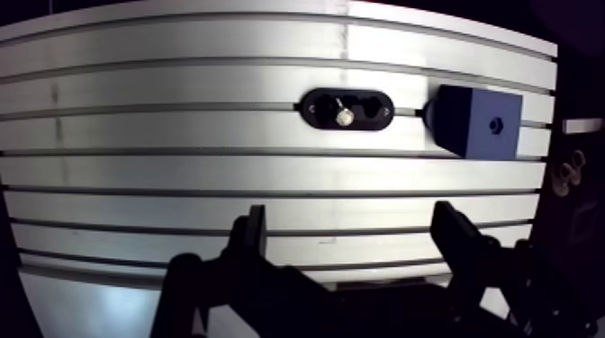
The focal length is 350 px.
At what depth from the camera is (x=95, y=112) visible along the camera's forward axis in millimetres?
359

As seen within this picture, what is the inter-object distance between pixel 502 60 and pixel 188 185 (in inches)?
16.69

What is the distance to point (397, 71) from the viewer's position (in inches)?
14.74

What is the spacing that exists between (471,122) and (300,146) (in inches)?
7.39

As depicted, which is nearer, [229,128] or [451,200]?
[229,128]

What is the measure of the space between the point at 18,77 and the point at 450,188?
0.58 meters

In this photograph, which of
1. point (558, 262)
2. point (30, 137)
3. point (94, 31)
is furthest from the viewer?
point (558, 262)

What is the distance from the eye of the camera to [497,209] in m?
0.43

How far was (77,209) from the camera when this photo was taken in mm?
384

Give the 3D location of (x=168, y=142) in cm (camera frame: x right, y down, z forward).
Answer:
(-13.5, -3.4, 37.0)

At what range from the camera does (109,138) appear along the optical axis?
1.193 feet

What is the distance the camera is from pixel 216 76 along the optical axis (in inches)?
14.01

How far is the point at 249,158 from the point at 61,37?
27.9 centimetres

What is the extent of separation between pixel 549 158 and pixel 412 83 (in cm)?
166.7

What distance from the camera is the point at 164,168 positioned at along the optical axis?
1.244 feet

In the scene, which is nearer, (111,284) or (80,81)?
(80,81)

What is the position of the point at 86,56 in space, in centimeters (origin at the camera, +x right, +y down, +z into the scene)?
(-23.5, -13.6, 33.5)

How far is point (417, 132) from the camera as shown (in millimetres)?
388

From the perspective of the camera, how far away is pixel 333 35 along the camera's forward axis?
0.35 metres

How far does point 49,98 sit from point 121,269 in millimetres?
242

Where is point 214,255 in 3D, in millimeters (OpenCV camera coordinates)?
(-92, 103, 413)

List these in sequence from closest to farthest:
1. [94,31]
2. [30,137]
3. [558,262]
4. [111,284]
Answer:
[94,31] → [30,137] → [111,284] → [558,262]

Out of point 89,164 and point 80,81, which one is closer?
point 80,81
